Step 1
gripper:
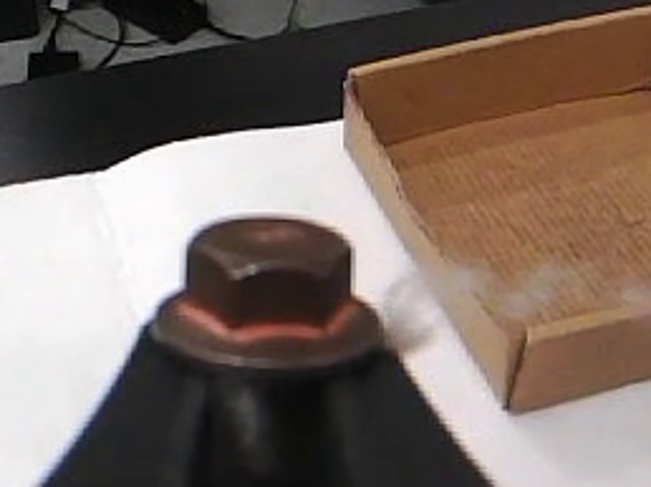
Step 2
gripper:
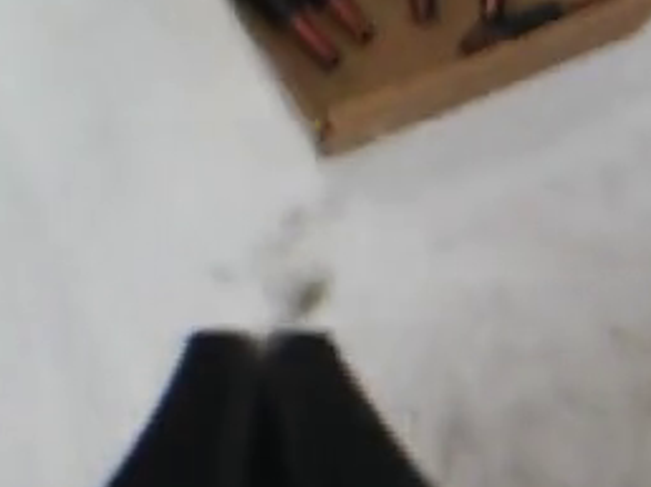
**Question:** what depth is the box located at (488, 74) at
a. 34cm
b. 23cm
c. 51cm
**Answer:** c

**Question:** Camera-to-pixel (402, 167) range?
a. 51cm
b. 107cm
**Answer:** a

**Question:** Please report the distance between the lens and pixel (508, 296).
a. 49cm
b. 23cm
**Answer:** a

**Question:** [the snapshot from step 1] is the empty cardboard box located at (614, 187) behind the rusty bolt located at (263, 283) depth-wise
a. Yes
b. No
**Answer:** a

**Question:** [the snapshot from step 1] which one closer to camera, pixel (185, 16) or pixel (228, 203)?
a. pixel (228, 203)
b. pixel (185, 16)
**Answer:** a

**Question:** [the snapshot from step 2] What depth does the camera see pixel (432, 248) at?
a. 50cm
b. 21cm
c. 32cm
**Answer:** a

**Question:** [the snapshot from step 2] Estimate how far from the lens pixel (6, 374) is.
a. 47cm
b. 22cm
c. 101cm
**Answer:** a

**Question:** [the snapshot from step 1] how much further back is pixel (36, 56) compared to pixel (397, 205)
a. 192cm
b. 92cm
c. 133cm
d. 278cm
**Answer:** c

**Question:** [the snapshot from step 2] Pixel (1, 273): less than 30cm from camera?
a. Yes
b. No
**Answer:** b

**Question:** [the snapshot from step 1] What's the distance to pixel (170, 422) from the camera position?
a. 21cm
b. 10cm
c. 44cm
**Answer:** b

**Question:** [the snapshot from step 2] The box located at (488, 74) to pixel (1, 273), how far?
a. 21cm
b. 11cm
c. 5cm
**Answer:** a

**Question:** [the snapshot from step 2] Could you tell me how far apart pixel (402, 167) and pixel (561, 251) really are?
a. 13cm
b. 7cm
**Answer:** b

